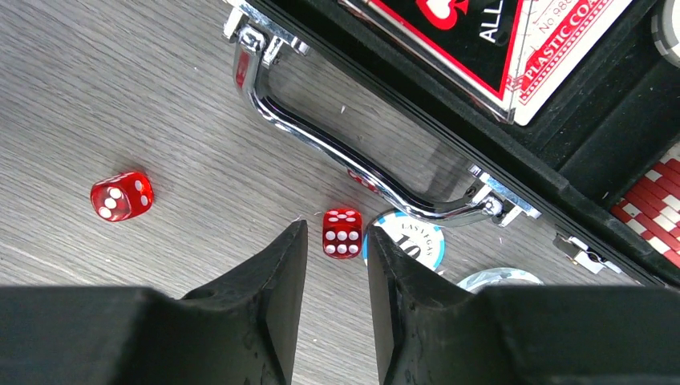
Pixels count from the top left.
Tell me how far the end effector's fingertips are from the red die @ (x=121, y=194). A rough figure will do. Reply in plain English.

It measures 92 mm.

